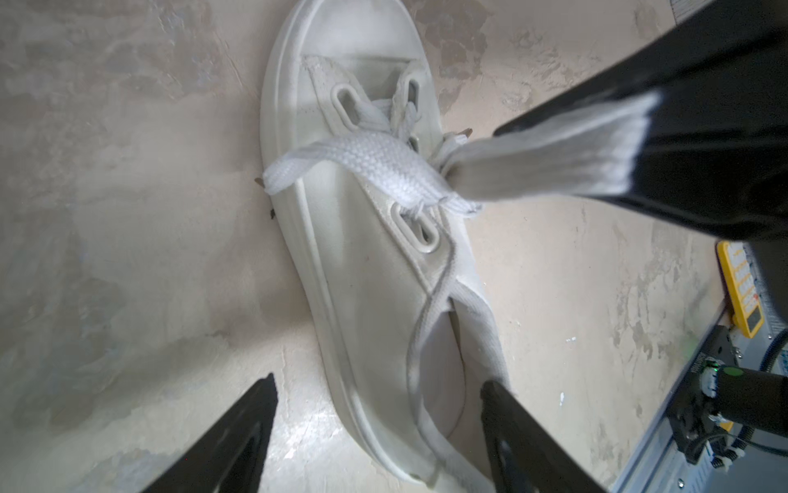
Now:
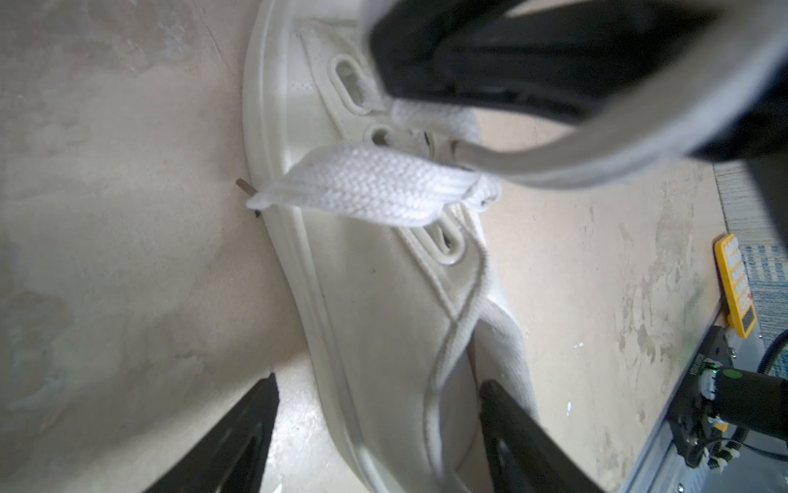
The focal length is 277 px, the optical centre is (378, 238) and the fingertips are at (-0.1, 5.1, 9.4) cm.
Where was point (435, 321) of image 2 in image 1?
[415, 296]
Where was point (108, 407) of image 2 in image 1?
[153, 375]
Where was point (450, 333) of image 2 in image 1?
[426, 304]
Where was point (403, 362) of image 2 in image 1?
[391, 334]
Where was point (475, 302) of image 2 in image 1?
[446, 281]
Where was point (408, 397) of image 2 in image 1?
[395, 360]
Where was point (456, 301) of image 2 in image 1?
[431, 280]
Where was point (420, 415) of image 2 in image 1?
[404, 374]
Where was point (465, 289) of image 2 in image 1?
[438, 271]
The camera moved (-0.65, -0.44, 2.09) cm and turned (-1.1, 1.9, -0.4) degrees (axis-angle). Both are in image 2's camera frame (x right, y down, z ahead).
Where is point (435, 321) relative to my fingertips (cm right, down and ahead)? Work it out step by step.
Match in image 1: (415, 296)
Lens distortion: small
With the camera's turn undone = (415, 296) rotated by (1.1, -1.9, 0.4) degrees = (405, 290)
Parallax in y = 290 - 321 = -31 px
Pixels from centre = 290 - 238 = 52 px
Depth = (focal length × move down - pixels from centre × move ahead) / parallax = (277 × (-0.44) - 52 × 2.09) / (-31) = (-121.88 - 108.68) / (-31) = -230.56 / (-31) = 7.4 cm
Right of the camera = (x - centre x) × depth / focal length = (435 - 378) × 7.4 / 277 = 1.5 cm
Down from the camera = (y - centre y) × depth / focal length = (321 - 238) × 7.4 / 277 = 2.2 cm
From the fingertips = (right, down, depth) - fingertips = (1.5, 2.2, 7.4) - (-0.1, 5.1, 9.4) = (1.6, -2.9, -2.0) cm
Between the fingers? no
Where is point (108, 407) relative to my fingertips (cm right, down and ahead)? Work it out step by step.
Match in image 1: (153, 375)
Lens distortion: small
With the camera's turn undone = (153, 375) rotated by (1.1, -1.9, 0.4) degrees = (139, 371)
Parallax in y = 371 - 407 = -36 px
Pixels from centre = 371 - 238 = 133 px
Depth = (focal length × move down - pixels from centre × move ahead) / parallax = (277 × (-0.44) - 133 × 2.09) / (-36) = (-121.88 - 277.97) / (-36) = -399.85 / (-36) = 11.1 cm
Right of the camera ≈ -10.8 cm
Down from the camera ≈ 6.4 cm
From the fingertips = (right, down, depth) - fingertips = (-10.8, 6.4, 11.1) - (-0.1, 5.1, 9.4) = (-10.7, 1.3, 1.7) cm
Between the fingers? no
